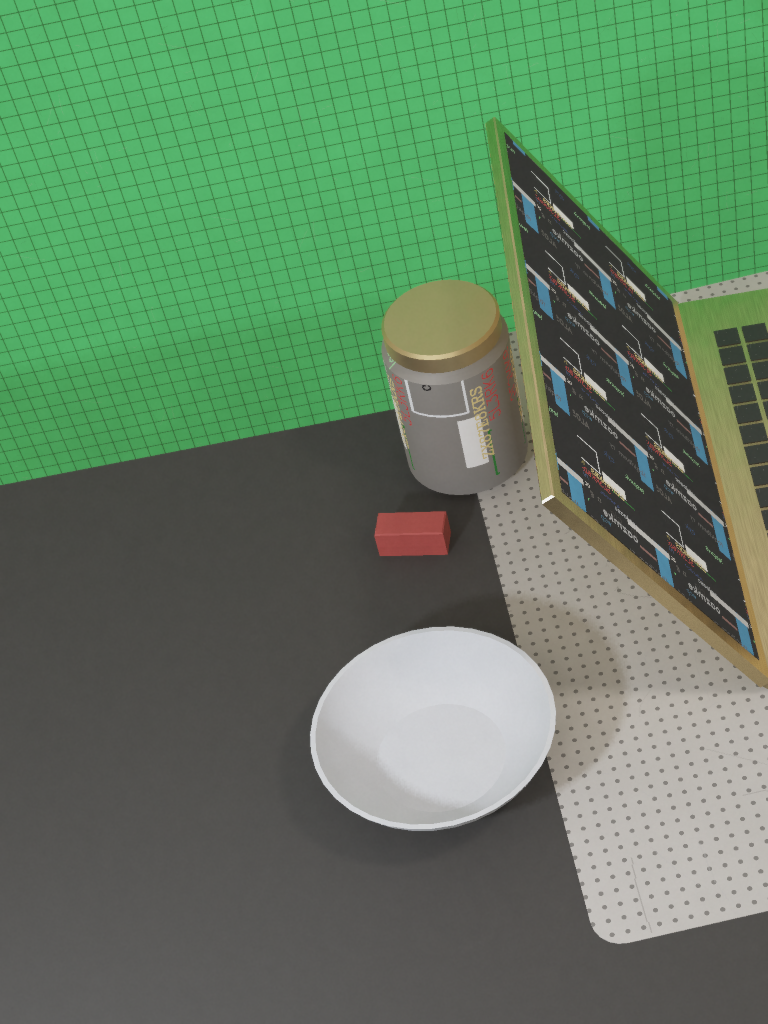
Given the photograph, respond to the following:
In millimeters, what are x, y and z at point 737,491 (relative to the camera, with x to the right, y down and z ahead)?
(222, -13, 1142)

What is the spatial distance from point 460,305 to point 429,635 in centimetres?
21.2

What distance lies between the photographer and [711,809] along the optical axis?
1001 millimetres

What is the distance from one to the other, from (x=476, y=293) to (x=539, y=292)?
0.093 m

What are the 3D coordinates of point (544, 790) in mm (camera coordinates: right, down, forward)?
(91, 158, 1030)

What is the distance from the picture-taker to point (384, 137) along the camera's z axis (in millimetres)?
1536

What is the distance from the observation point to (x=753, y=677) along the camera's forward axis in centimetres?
103.6

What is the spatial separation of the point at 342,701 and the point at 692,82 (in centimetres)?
71.5

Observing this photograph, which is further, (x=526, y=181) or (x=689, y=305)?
(x=689, y=305)

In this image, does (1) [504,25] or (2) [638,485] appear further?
(1) [504,25]

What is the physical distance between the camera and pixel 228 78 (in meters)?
1.482

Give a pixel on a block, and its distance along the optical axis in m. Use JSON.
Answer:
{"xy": [412, 533], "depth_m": 1.155}

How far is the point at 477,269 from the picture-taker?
64.78 inches

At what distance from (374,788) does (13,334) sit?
0.765 meters

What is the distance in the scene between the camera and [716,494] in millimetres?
1127

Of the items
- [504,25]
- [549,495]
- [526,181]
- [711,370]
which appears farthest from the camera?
[504,25]

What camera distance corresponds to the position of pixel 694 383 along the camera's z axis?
1.208 metres

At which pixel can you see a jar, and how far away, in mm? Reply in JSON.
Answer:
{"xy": [454, 387], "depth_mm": 1122}

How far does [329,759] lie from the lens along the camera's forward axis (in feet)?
3.409
